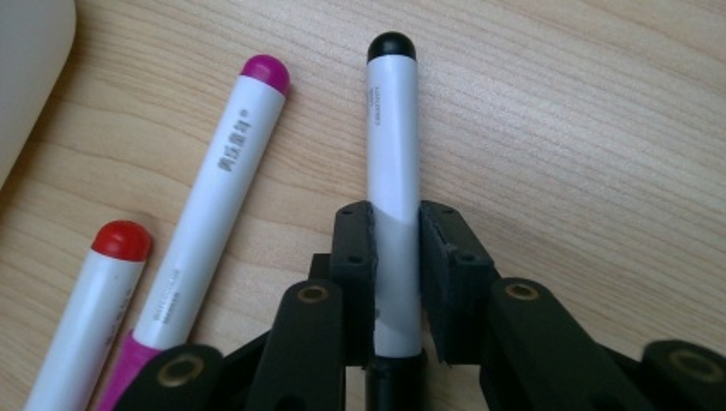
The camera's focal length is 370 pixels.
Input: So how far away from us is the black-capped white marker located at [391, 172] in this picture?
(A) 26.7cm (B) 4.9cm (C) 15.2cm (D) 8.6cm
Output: (D)
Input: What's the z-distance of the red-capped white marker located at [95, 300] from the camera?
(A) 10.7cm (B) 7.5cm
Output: (A)
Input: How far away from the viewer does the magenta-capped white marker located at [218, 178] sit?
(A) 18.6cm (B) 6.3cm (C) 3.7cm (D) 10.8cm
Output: (D)
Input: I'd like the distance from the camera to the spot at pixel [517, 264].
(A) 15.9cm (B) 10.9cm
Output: (B)
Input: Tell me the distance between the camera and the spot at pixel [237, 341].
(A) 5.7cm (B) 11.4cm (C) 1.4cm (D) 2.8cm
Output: (B)
